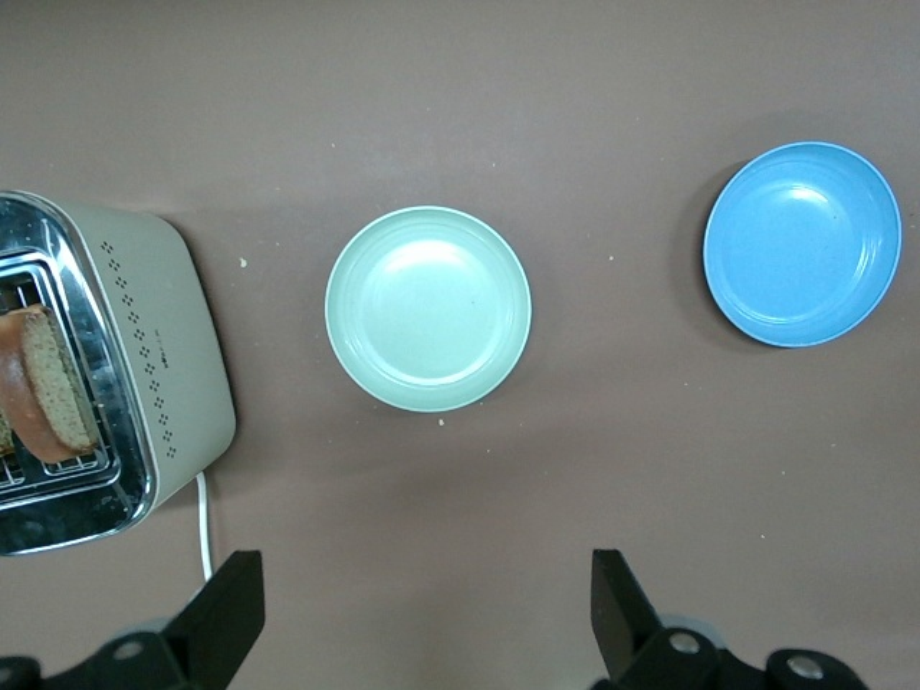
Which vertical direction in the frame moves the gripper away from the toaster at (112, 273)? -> Down
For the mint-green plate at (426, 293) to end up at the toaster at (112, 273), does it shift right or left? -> Left
